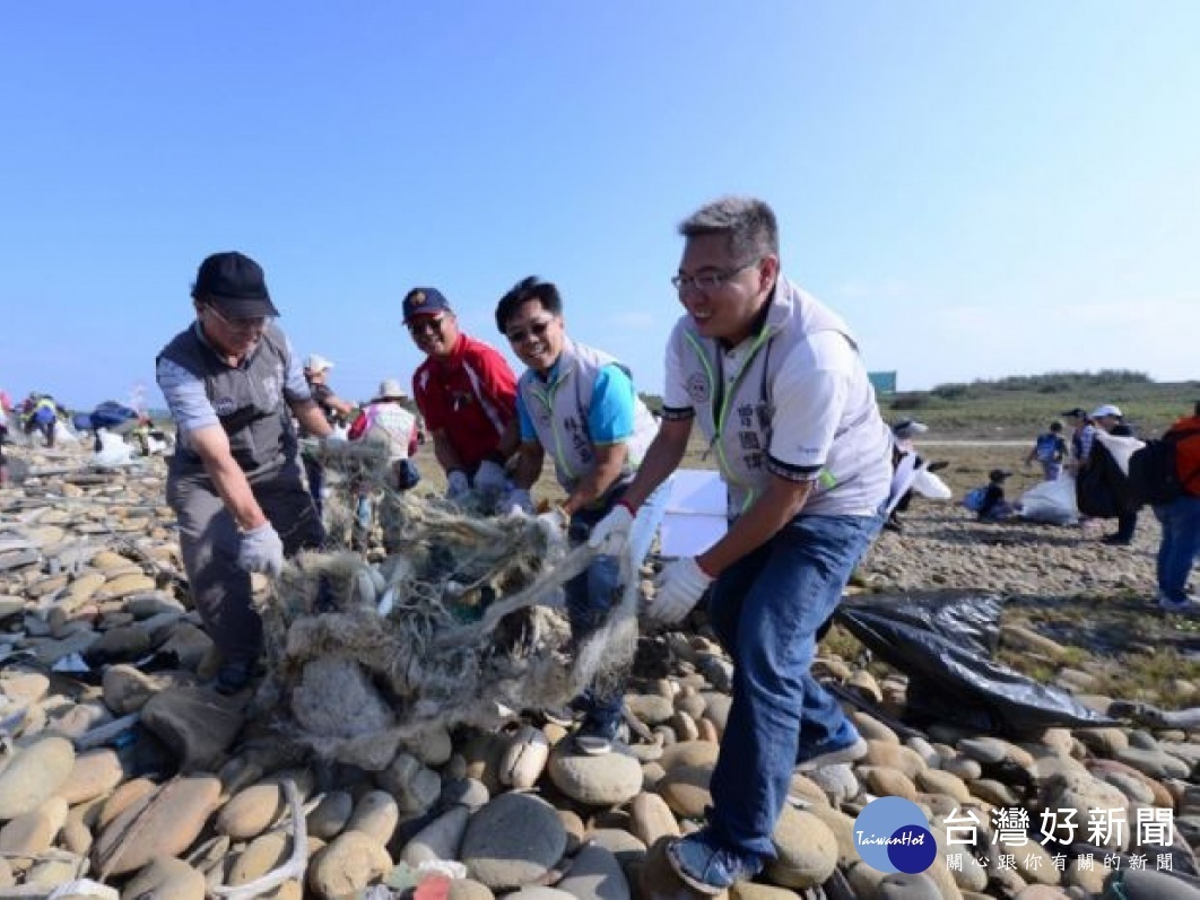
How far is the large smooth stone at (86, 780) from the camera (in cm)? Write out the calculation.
Endpoints: (57, 793), (124, 770)
Physical span ≈ 23.0 cm
Apparent span = √((124 - 57)² + (793 - 770)²) = 71 px
Focal length ≈ 700 px
Depth = focal length × physical span / apparent span = 700 × 23.0 / 71 = 226.8 cm
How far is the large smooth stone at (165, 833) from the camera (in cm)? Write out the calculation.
Endpoints: (93, 870), (221, 783)
Physical span ≈ 45.5 cm
Apparent span = √((221 - 93)² + (870 - 783)²) = 155 px
Depth = focal length × physical span / apparent span = 700 × 45.5 / 155 = 205.5 cm
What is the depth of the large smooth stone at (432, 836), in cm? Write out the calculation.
Endpoints: (402, 862), (471, 809)
Physical span ≈ 26.7 cm
Apparent span = √((471 - 402)² + (862 - 809)²) = 87 px
Depth = focal length × physical span / apparent span = 700 × 26.7 / 87 = 214.8 cm
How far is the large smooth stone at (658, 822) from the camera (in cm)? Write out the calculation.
Endpoints: (639, 793), (660, 839)
Physical span ≈ 16.2 cm
Apparent span = √((660 - 639)² + (839 - 793)²) = 51 px
Depth = focal length × physical span / apparent span = 700 × 16.2 / 51 = 222.4 cm
